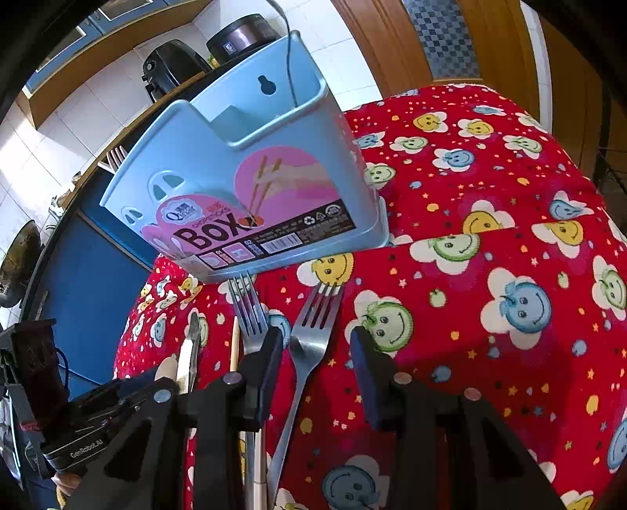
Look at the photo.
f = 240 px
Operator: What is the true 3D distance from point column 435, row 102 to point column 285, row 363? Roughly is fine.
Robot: Measured point to point, point column 435, row 102 and point column 285, row 363 are 31cm apart.
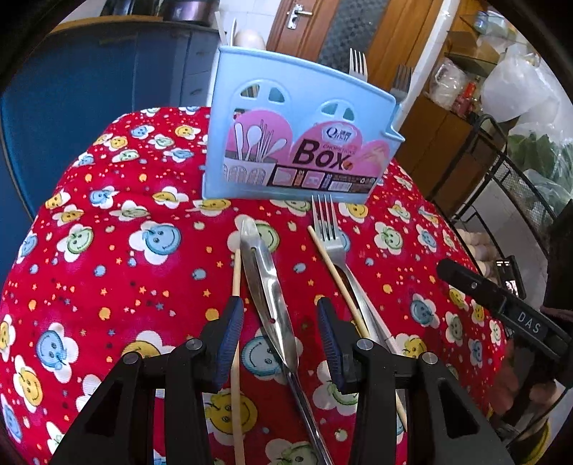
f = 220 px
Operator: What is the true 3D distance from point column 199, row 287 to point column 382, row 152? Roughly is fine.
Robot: Measured point to point, point column 199, row 287 and point column 382, row 152 are 20cm apart.
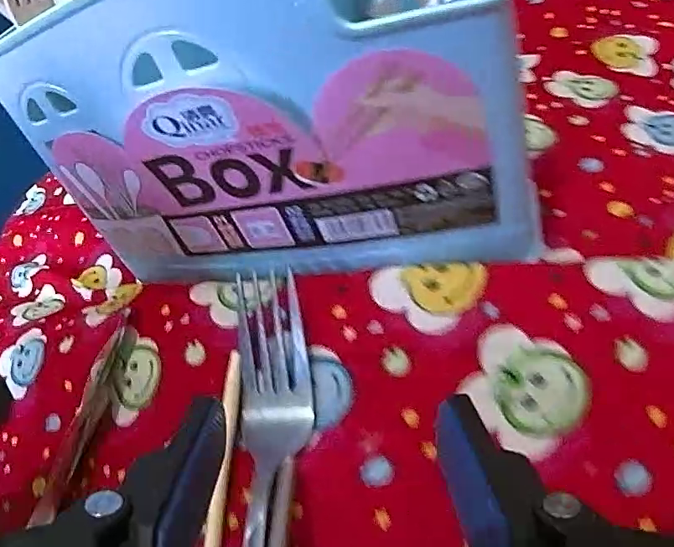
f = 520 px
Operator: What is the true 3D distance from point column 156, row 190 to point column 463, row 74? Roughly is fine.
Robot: Measured point to point, point column 156, row 190 and point column 463, row 74 are 11cm apart.
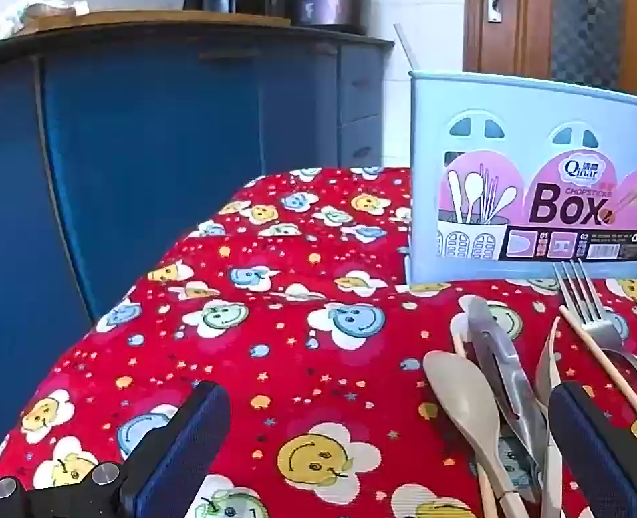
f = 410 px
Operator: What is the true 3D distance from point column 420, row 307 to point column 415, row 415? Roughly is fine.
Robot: Measured point to point, point column 420, row 307 and point column 415, row 415 are 7cm apart.
